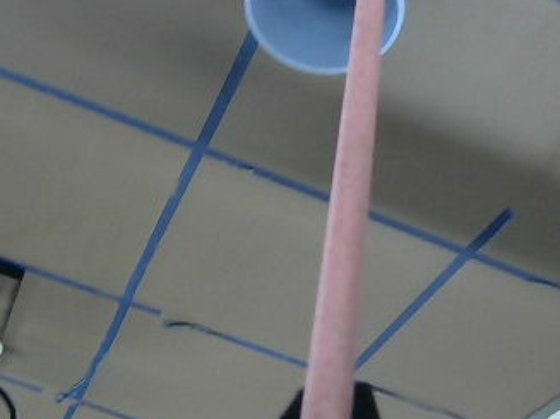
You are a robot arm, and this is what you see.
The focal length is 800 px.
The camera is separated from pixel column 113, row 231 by 29.5 inches.
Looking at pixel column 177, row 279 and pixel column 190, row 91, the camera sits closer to pixel column 190, row 91.
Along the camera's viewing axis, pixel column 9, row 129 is 26.1 inches out.
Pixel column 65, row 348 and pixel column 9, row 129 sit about 12.7 inches from each other.
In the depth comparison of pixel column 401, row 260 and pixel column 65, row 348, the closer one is pixel column 401, row 260.
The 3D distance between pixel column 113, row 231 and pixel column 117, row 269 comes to 2.3 inches.
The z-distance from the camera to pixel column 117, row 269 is 31.2 inches.
